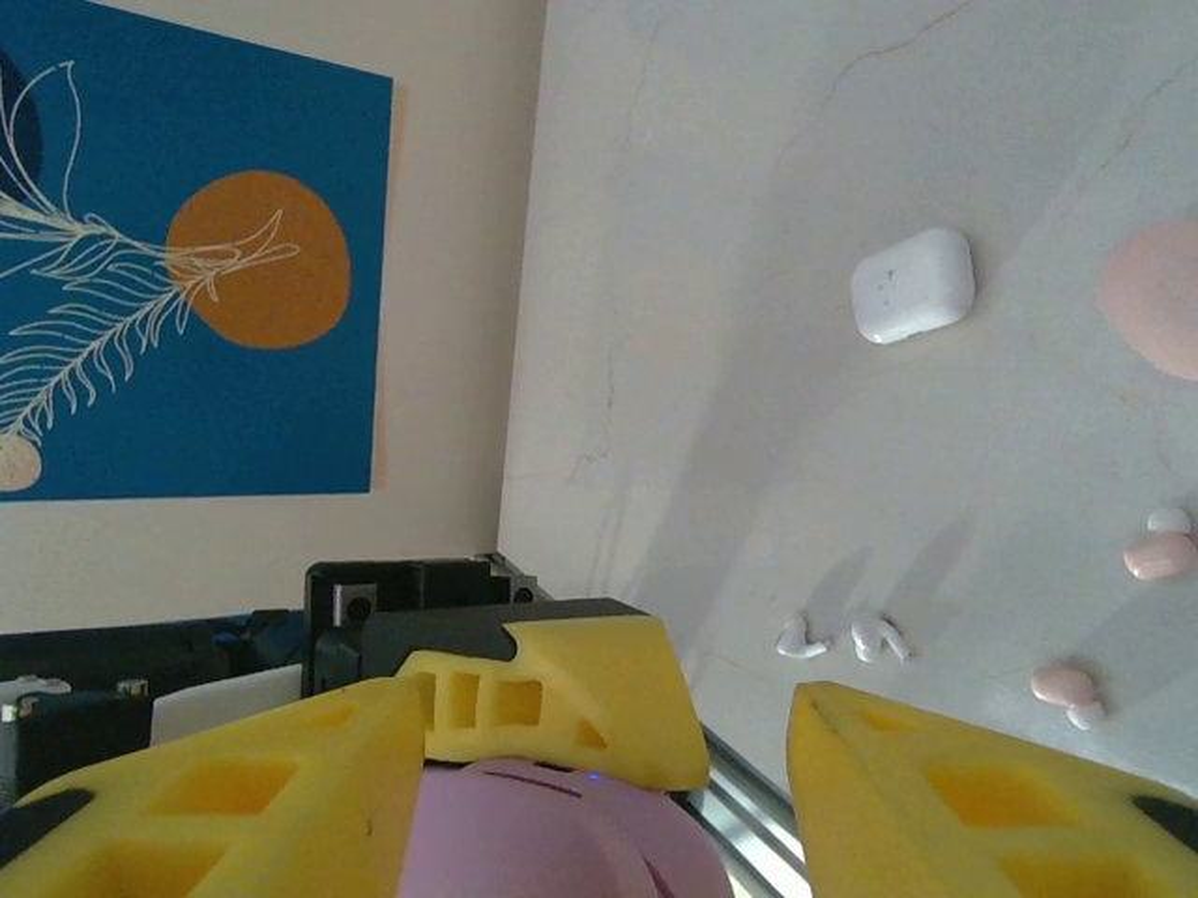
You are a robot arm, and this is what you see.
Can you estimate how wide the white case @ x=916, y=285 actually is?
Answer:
About 5.6 centimetres.
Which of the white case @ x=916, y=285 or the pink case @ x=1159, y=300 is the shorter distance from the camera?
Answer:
The pink case.
